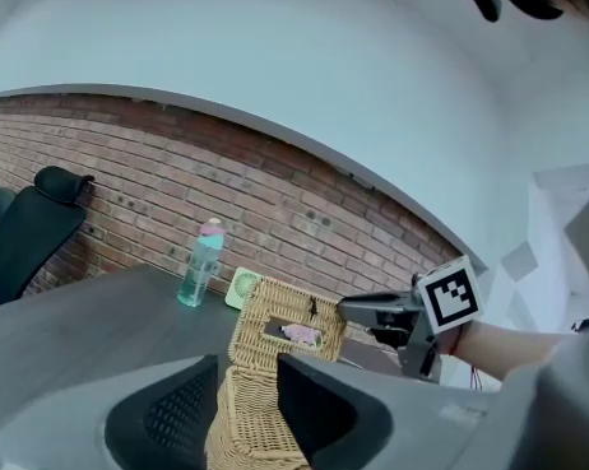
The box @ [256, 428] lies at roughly 195 millimeters from the camera.
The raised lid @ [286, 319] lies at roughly 262 millimeters from the camera.
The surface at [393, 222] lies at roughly 922 millimeters from the camera.
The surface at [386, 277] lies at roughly 912 millimeters from the camera.
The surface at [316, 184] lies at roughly 832 millimeters from the camera.
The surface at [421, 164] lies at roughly 812 millimeters from the camera.
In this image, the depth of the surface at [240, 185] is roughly 755 millimeters.
